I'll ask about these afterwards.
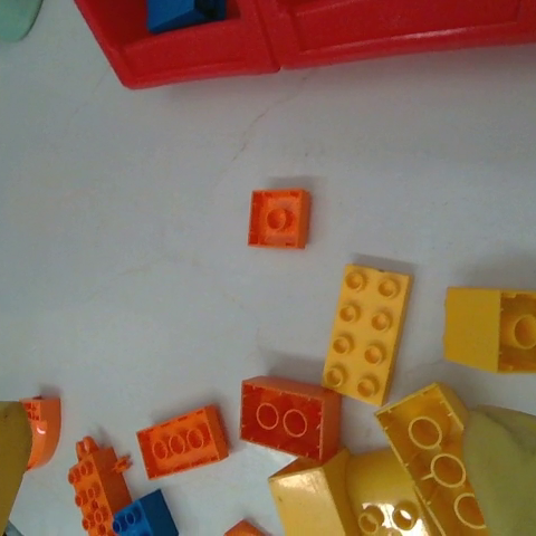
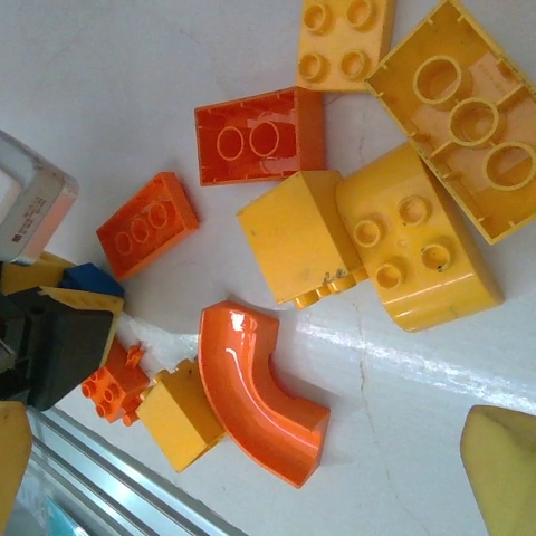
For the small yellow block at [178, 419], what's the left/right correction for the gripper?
1.2 in to the left.
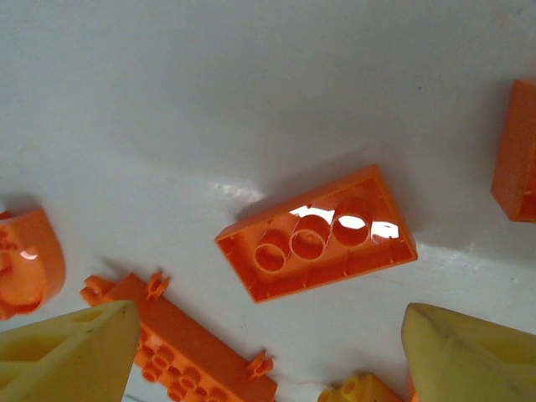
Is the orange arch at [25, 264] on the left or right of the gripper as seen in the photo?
Left.
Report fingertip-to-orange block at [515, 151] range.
3.0 in.
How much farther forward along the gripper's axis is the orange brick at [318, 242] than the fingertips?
1.1 in.
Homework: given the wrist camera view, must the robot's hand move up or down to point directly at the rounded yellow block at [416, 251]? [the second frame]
Up.
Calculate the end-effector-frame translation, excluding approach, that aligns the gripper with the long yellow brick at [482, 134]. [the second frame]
2.7 in to the right; 2.0 in up.
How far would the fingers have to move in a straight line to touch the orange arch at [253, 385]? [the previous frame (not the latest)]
4.0 in.
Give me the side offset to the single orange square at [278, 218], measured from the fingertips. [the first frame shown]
0.7 in to the right.
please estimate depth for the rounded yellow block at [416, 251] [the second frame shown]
5.5 in.
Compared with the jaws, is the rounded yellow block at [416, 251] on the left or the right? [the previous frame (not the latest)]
Right.
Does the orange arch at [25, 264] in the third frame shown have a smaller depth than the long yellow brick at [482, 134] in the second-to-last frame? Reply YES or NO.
NO.
